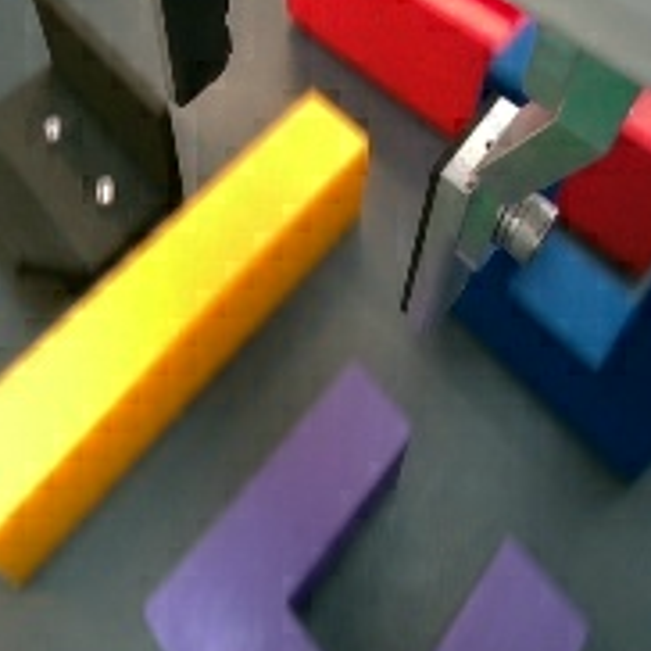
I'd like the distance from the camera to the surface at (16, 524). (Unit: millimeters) Around 185 millimeters.
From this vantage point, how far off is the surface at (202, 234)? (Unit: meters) Around 0.230 meters.
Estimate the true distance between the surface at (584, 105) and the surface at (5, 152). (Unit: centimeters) Around 29.4 centimeters.
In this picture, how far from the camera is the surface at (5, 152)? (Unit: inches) Around 11.3 inches.
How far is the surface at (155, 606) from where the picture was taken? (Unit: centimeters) Around 17.8 centimeters.
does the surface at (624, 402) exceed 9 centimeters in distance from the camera Yes.
